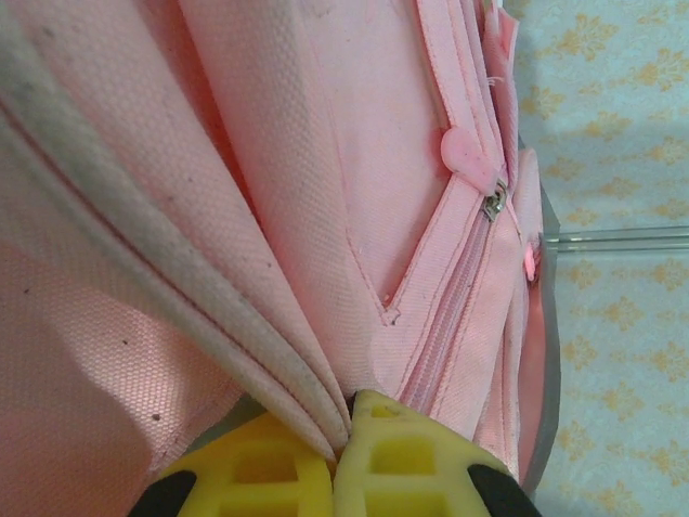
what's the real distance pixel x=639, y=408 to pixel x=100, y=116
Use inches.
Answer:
31.1 in
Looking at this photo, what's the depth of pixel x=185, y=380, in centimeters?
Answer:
8.1 cm
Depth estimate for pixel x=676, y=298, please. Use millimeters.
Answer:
670 mm
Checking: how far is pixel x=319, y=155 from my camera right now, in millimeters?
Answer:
80 mm
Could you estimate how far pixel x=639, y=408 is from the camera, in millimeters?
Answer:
638 mm
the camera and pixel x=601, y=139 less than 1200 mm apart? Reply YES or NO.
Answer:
YES
